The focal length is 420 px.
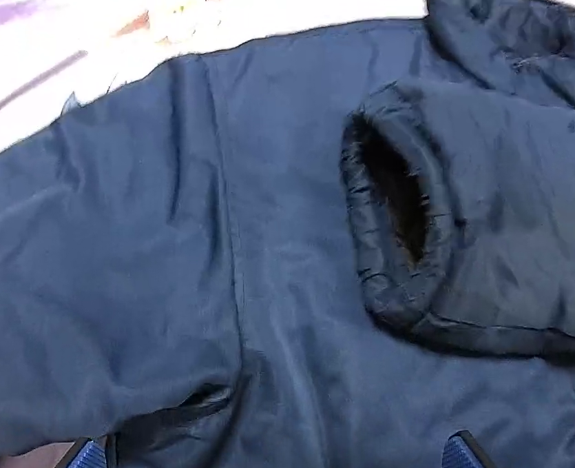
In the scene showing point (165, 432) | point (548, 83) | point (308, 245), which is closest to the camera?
point (165, 432)

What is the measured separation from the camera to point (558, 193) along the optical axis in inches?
7.05

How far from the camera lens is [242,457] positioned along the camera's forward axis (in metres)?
0.16

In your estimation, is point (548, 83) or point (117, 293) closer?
point (117, 293)

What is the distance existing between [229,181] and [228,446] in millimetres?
126

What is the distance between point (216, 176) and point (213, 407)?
109 mm

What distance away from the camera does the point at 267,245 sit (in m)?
0.20

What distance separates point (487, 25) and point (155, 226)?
31.3cm

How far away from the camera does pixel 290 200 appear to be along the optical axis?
0.710ft

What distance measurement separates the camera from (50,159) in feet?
0.70

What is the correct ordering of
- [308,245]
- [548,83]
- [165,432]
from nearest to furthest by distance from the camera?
[165,432] → [308,245] → [548,83]

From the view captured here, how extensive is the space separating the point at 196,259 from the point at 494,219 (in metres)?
0.13

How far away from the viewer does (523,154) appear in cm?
18.2

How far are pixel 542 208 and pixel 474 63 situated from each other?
0.462ft

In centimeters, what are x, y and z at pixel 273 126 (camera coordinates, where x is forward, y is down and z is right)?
(23.2, -6.0, -0.7)

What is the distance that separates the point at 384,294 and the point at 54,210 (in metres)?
0.17

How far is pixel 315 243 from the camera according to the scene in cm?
20.9

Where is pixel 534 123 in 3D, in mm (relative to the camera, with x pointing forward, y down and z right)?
(192, -64, 129)

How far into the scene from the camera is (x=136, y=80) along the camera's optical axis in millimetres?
245

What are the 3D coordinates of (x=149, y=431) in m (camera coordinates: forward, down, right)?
(0.156, 0.080, -0.058)

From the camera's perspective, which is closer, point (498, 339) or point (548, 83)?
point (498, 339)

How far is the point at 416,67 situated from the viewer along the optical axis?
26.6 centimetres

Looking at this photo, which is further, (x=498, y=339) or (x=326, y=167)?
(x=326, y=167)
